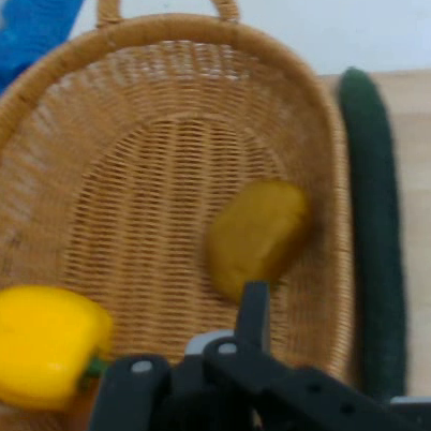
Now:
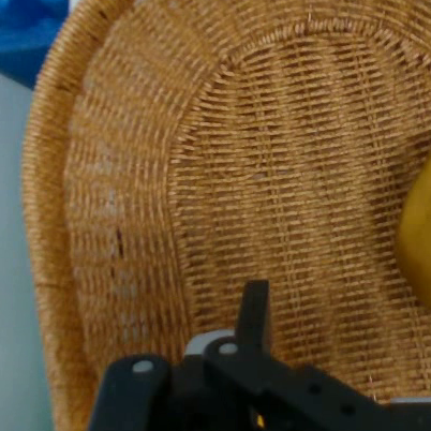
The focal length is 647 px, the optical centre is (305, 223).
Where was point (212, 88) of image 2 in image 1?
[127, 136]
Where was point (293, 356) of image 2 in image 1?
[120, 317]
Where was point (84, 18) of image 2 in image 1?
[51, 64]
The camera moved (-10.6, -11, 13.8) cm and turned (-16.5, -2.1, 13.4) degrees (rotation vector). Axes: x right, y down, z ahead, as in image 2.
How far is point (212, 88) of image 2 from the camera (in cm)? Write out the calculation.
In image 1: (127, 136)
Lens distortion: small
Corrected for the turn = (127, 136) rotated by (16.5, 2.1, -13.4) degrees = (101, -18)
Parallax in x = 101 - 212 = -111 px
Pixels from centre = 101 - 305 = -204 px
Depth = (focal length * move right - pixels from centre * move ahead) / parallax = (647 * (-10.6) - (-204) * 13.8) / (-111) = (-6858.2 - (-2815.2)) / (-111) = -4043 / (-111) = 36.4 cm
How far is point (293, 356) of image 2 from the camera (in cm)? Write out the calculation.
In image 1: (120, 317)
Lens distortion: small
Corrected for the turn = (120, 317) rotated by (16.5, 2.1, -13.4) degrees = (152, 168)
Parallax in y = 168 - 356 = -188 px
Pixels from centre = 168 - 223 = -55 px
Depth = (focal length * move down - pixels from centre * move ahead) / parallax = (647 * (-11) - (-55) * 13.8) / (-188) = (-7117 - (-759)) / (-188) = -6358 / (-188) = 33.8 cm
